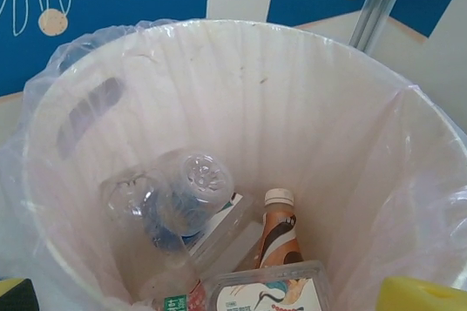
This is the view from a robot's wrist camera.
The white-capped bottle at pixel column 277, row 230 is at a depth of 36 centimeters.
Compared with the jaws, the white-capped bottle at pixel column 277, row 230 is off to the right.
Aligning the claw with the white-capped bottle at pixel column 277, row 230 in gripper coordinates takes 8 centimeters right and 14 centimeters down.
